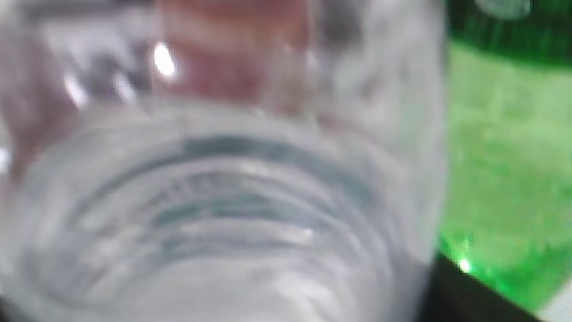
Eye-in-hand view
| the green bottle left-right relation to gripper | right |
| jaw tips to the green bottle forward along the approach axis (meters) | 0.013 |
